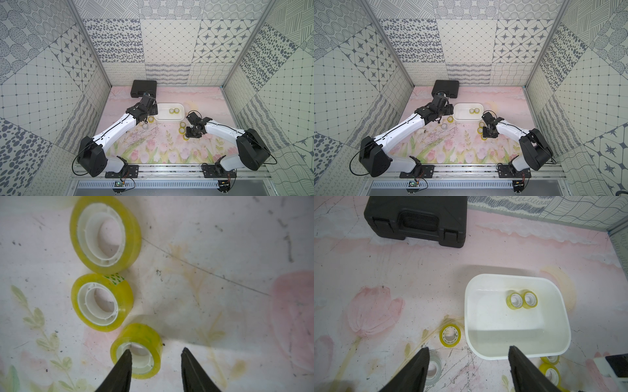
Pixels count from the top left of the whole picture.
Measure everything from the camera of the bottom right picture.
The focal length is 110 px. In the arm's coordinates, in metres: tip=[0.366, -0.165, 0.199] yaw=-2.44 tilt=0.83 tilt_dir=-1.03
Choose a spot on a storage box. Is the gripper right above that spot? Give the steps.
Storage box: pixel (501, 325)
Spot straight below the gripper: (456, 341)
Error right in the picture ≈ 0.115 m
Error up in the picture ≈ 0.036 m
Picture right, in the arm's axes = (cos(yaw), sin(yaw)) = (cos(-2.44), sin(-2.44)) = (-0.764, -0.645)
Picture up, in the arm's axes = (-sin(yaw), cos(yaw)) = (0.645, -0.764)
Move = error right · picture right + error up · picture up = 0.115 · (-0.764, -0.645) + 0.036 · (0.645, -0.764) = (-0.065, -0.102) m
Goal = tip + move = (0.366, -0.165) + (-0.065, -0.102) = (0.301, -0.267) m
Distance to move = √((-0.065)² + (-0.102)²) = 0.121 m
Lined up (within 0.02 m)? 0.121 ≥ 0.02, so no
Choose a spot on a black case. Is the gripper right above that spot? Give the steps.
Black case: pixel (415, 221)
Spot straight below the gripper: (456, 341)
Error right in the picture ≈ -0.118 m
Error up in the picture ≈ 0.270 m
Picture right, in the arm's axes = (cos(yaw), sin(yaw)) = (cos(-2.44), sin(-2.44)) = (-0.764, -0.645)
Picture up, in the arm's axes = (-sin(yaw), cos(yaw)) = (0.645, -0.764)
Move = error right · picture right + error up · picture up = -0.118 · (-0.764, -0.645) + 0.270 · (0.645, -0.764) = (0.264, -0.130) m
Goal = tip + move = (0.366, -0.165) + (0.264, -0.130) = (0.630, -0.295) m
Distance to move = √(0.264² + (-0.130)²) = 0.294 m
Lined up (within 0.02 m)? 0.294 ≥ 0.02, so no
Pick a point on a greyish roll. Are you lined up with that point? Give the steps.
Greyish roll: pixel (439, 367)
Spot straight below the gripper: (456, 341)
Error right in the picture ≈ -0.034 m
Error up in the picture ≈ -0.045 m
Picture right, in the arm's axes = (cos(yaw), sin(yaw)) = (cos(-2.44), sin(-2.44)) = (-0.764, -0.645)
Picture up, in the arm's axes = (-sin(yaw), cos(yaw)) = (0.645, -0.764)
Move = error right · picture right + error up · picture up = -0.034 · (-0.764, -0.645) + (-0.045) · (0.645, -0.764) = (-0.003, 0.056) m
Goal = tip + move = (0.366, -0.165) + (-0.003, 0.056) = (0.363, -0.109) m
Distance to move = √((-0.003)² + 0.056²) = 0.056 m
Lined up (within 0.02 m)? 0.056 ≥ 0.02, so no
